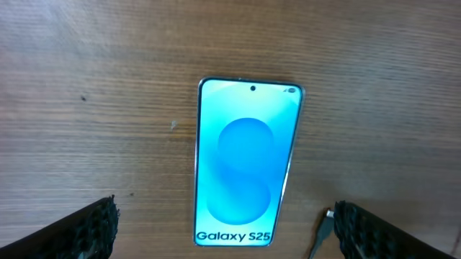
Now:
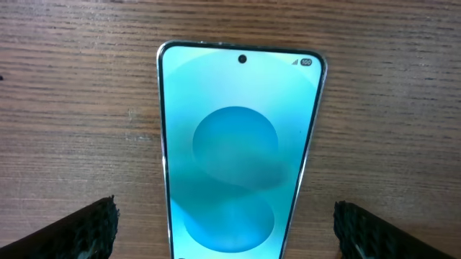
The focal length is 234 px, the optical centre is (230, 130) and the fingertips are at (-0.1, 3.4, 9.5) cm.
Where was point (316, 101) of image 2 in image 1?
[298, 115]
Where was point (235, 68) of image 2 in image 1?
[248, 94]
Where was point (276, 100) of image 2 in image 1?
[273, 114]
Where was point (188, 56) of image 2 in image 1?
[219, 86]
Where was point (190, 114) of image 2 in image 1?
[217, 122]
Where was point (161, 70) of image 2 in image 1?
[200, 94]
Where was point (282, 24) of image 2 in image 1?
[276, 66]
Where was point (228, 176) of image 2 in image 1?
[240, 166]
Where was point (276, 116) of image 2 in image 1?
[273, 124]
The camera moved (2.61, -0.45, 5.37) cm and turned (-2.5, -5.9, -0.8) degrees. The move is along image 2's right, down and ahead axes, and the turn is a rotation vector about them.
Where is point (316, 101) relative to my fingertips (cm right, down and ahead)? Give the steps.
Match in image 1: (298, 115)
Lens distortion: small, but the point shifts too little to triangulate reliably
Depth by eye ≈ 10.6 cm
Right of the camera = (x - centre x) × depth / focal length = (316 - 230) × 10.6 / 234 = 3.9 cm
Down from the camera = (y - centre y) × depth / focal length = (101 - 130) × 10.6 / 234 = -1.3 cm
From the fingertips = (right, down, depth) - fingertips = (3.9, -1.3, 10.6) - (-0.1, 3.4, 9.5) = (4.0, -4.7, 1.1) cm
Between the fingers? no
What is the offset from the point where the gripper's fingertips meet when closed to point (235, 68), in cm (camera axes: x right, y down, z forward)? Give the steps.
Match in image 1: (248, 94)
Lens distortion: small
With the camera's turn undone = (248, 94) rotated by (2.5, 5.9, 0.8) degrees = (273, 83)
Shift in x = 273 - 235 = 38 px
Pixels from centre = 273 - 230 = 43 px
Depth = (focal length × move right - pixels from centre × move ahead) / shift = (234 × 2.61 - 43 × 5.37) / 38 = (610.74 - 230.91) / 38 = 379.83 / 38 = 10.0 cm
Right of the camera = (x - centre x) × depth / focal length = (235 - 230) × 10.0 / 234 = 0.2 cm
Down from the camera = (y - centre y) × depth / focal length = (68 - 130) × 10.0 / 234 = -2.6 cm
From the fingertips = (right, down, depth) - fingertips = (0.2, -2.6, 10.0) - (-0.1, 3.4, 9.5) = (0.3, -6.0, 0.5) cm
Between the fingers? no
